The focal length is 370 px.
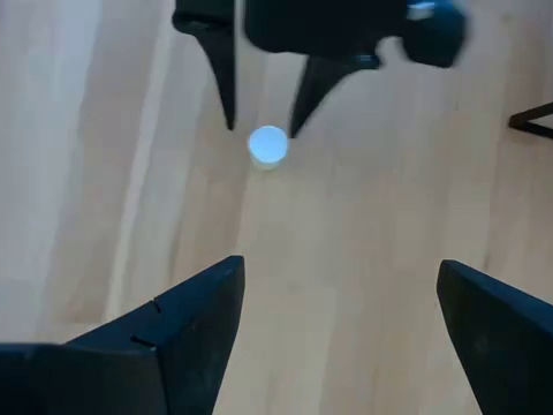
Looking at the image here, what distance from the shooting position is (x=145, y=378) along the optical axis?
2.21 inches

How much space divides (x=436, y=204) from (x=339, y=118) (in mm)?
123

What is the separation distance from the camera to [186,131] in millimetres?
326

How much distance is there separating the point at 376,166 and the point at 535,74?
0.202 metres

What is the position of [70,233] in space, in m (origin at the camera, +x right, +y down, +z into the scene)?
(-0.164, 0.021, 0.313)

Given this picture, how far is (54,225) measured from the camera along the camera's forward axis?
0.312 metres

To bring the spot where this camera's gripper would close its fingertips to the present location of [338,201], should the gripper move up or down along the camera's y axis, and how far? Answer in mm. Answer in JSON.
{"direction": "up", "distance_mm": 26}

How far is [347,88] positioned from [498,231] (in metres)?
0.203

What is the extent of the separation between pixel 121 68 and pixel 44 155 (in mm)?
94

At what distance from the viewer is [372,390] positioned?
328 mm

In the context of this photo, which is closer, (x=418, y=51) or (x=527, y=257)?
(x=418, y=51)

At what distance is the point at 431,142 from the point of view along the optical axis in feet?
1.138

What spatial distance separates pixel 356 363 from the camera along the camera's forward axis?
32.8 centimetres

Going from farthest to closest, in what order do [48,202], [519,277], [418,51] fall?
[519,277] > [48,202] > [418,51]

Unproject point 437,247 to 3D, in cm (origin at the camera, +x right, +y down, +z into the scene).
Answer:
(15.3, 3.8, 34.1)

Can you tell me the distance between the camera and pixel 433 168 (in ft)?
1.133

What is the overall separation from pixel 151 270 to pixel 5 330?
0.380ft

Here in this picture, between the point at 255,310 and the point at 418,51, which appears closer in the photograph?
the point at 418,51

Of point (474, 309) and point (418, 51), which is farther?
point (418, 51)

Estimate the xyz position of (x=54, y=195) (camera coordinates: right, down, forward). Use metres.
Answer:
(-0.177, -0.010, 0.314)

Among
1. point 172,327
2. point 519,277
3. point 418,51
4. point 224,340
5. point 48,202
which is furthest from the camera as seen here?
point 519,277

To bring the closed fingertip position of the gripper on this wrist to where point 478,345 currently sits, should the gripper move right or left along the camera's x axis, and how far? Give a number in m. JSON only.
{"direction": "right", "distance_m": 0.026}

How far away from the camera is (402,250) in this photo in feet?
1.110

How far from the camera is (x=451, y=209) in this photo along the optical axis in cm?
34.5

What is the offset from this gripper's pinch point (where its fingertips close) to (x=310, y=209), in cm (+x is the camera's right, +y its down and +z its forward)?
(1.1, -1.9, 22.5)

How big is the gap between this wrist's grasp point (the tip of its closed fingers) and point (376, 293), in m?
0.244

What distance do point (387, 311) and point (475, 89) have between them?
0.235 m
